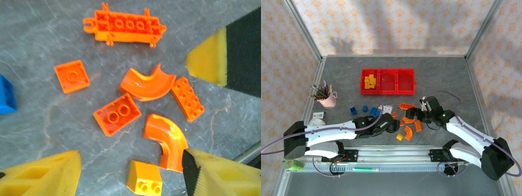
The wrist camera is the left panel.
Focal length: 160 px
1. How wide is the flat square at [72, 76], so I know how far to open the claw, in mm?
32 millimetres or so.
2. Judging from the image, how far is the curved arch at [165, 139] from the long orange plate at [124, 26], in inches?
Just about 6.4 inches.
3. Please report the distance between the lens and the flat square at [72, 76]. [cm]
Maybe 19.3 centimetres.
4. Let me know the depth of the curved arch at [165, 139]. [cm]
21.0 centimetres.
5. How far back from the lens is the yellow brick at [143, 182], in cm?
The depth is 17.5 centimetres.
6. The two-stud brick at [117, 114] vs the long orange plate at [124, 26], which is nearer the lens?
The two-stud brick is closest.
